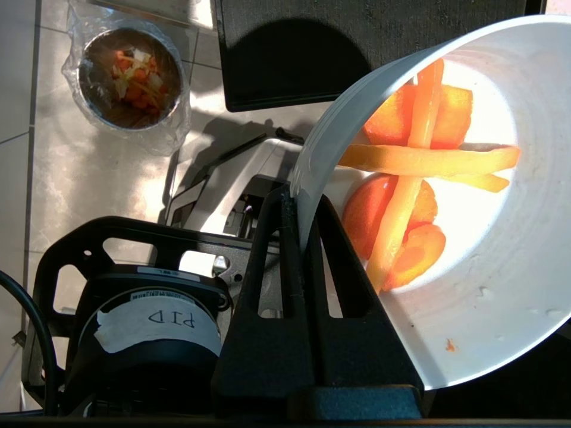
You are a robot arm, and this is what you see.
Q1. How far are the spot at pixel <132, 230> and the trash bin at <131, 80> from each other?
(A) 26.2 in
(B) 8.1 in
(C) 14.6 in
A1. A

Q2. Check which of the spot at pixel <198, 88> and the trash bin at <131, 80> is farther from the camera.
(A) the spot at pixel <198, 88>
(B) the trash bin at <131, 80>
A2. A

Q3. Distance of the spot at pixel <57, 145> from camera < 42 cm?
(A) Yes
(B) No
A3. B

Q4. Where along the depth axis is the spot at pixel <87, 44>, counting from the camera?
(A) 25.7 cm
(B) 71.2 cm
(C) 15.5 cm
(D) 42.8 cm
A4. B

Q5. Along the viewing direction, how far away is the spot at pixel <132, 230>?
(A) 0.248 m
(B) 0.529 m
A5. A

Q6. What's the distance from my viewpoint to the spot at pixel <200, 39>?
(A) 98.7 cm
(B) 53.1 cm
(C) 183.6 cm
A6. A

